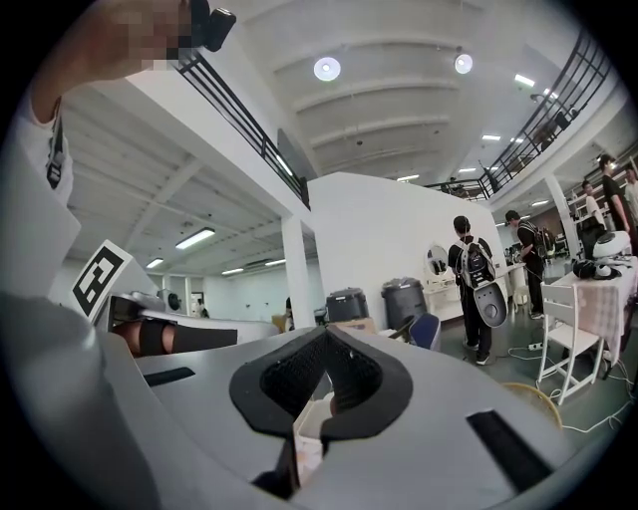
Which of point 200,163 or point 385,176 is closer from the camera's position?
point 200,163

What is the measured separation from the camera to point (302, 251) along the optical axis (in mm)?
2283

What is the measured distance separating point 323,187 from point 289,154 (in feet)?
5.976

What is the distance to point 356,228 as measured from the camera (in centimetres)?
282.4

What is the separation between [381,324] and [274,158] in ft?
11.339

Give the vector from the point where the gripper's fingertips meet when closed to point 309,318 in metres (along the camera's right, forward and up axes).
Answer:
(-0.194, 1.882, -0.838)

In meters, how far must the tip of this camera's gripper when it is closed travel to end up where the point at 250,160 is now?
1.804

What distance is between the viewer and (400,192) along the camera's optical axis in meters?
2.729

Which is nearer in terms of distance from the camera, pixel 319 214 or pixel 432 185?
pixel 319 214

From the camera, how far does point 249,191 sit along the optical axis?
1537mm

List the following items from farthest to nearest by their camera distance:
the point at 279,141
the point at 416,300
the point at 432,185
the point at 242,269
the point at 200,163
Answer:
the point at 242,269
the point at 432,185
the point at 279,141
the point at 416,300
the point at 200,163

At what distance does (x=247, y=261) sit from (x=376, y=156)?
6.456 metres

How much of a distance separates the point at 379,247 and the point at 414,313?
1.325m

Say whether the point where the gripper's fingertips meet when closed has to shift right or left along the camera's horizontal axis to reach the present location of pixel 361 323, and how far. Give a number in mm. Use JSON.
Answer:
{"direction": "right", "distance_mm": 462}

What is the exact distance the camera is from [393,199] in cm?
274.0

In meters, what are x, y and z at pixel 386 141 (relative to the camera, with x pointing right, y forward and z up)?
(2.398, 4.798, 4.333)

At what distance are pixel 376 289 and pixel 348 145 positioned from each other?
17.147 ft

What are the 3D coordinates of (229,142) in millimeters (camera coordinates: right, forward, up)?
(-868, 1069, 1025)

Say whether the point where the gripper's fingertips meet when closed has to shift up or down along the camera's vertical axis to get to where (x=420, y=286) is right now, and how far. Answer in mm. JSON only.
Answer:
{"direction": "down", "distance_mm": 379}

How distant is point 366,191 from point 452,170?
19.935 ft

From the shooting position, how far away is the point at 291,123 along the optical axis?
3.095 metres

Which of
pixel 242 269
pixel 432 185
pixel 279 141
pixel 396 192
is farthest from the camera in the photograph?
pixel 242 269

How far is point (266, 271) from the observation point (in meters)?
5.672

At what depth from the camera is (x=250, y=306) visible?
18.287ft

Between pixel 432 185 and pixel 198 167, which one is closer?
pixel 198 167

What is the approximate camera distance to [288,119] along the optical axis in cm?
288.6

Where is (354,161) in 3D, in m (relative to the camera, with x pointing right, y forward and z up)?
(1.268, 5.689, 3.865)
